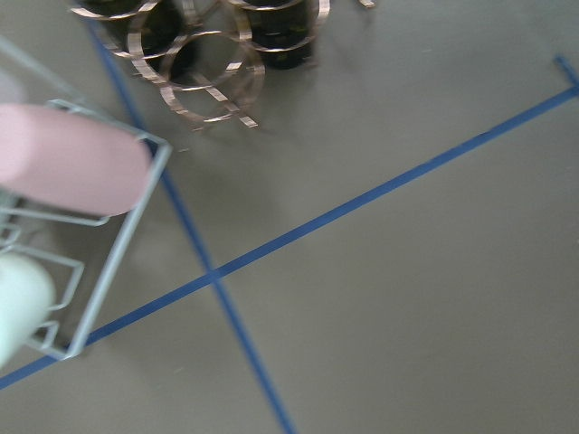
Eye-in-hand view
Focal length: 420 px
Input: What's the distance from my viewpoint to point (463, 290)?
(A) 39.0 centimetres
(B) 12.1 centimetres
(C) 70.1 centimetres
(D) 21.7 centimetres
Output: A
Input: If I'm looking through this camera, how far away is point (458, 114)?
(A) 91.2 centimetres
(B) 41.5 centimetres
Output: B
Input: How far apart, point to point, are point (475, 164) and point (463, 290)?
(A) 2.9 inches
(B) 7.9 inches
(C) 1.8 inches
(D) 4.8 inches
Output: D
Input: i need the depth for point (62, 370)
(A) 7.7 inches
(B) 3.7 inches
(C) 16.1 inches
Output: C
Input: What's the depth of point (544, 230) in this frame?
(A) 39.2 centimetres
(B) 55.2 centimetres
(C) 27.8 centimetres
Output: A
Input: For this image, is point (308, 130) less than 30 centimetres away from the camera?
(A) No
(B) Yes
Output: A
